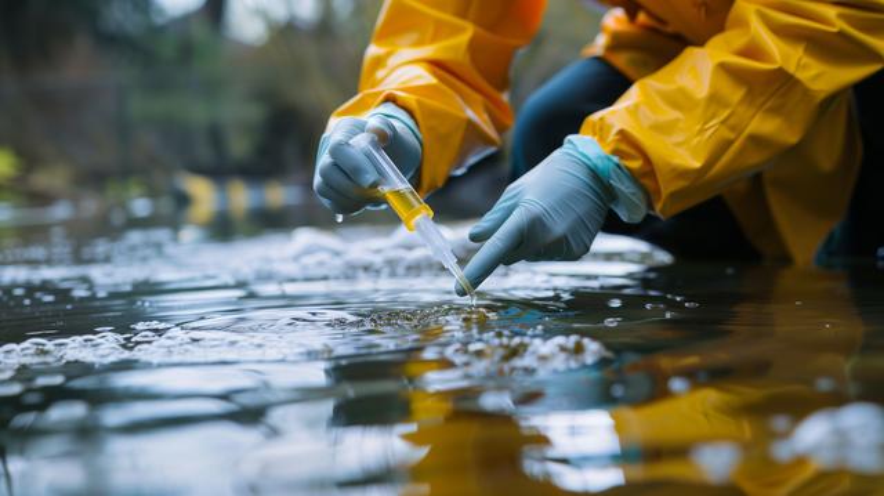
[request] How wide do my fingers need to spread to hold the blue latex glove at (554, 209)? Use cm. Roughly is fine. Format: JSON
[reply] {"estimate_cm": 8}
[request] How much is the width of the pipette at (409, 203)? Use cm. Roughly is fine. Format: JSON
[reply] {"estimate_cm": 2}
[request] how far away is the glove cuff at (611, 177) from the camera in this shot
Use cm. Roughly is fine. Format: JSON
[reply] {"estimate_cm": 120}
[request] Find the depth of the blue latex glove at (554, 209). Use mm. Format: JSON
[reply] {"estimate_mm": 1166}
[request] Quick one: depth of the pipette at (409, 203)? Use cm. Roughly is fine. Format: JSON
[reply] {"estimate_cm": 115}
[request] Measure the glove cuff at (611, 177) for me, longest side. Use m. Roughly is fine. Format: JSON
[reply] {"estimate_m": 0.09}
